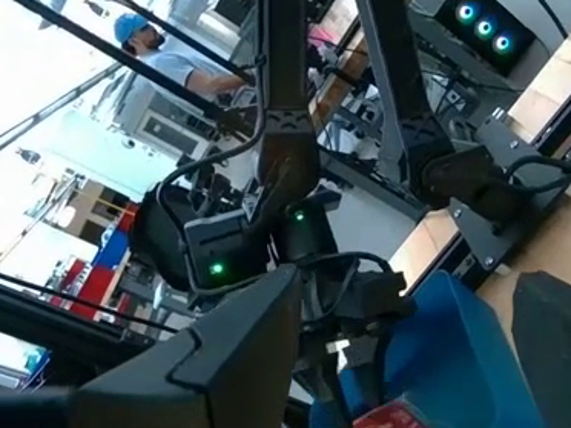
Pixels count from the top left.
Operator: Is the spot at (290, 283) nearer the camera than the spot at (249, 384), or is it the reverse?
Robot: The spot at (249, 384).
Operator: Farther one, the spot at (92, 192) or the spot at (508, 59)?
Robot: The spot at (92, 192).
Operator: Let me know the depth of the spot at (212, 232). I need it in metres.
Robot: About 0.462 m.
Operator: For this image, determine the depth of the spot at (57, 226). I need it in metres.
Robot: About 4.572 m.
Operator: From this vantage point, how far off is the spot at (441, 293)? I need it in metres.
Robot: About 0.500 m.
